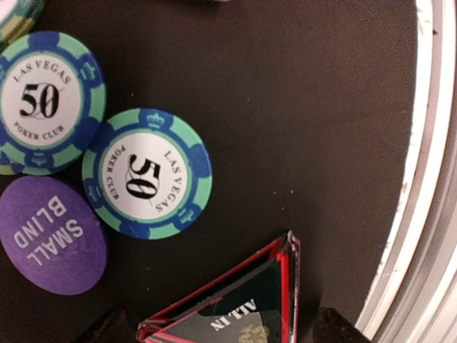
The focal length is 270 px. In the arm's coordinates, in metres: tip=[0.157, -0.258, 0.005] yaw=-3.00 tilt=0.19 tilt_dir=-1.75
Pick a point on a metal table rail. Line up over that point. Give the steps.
Metal table rail: pixel (438, 199)
Spot straight below the gripper: (221, 324)
Offset right in the image ≈ 0.112 m
Offset up in the image ≈ 0.040 m
Image right, in the arm's axes = (cos(yaw), sin(yaw)) = (cos(-3.00), sin(-3.00)) = (-0.990, -0.141)
Image up, in the arm's axes = (-sin(yaw), cos(yaw)) = (0.141, -0.990)
Move = offset right × image right + offset up × image up = 0.112 × (-0.990, -0.141) + 0.040 × (0.141, -0.990) = (-0.105, -0.055) m
Goal = tip + move = (0.157, -0.258) + (-0.105, -0.055) = (0.052, -0.313) m
Distance to move = √((-0.105)² + (-0.055)²) = 0.119 m
Lined up to begin with (within 0.02 m)? 0.119 ≥ 0.02, so no
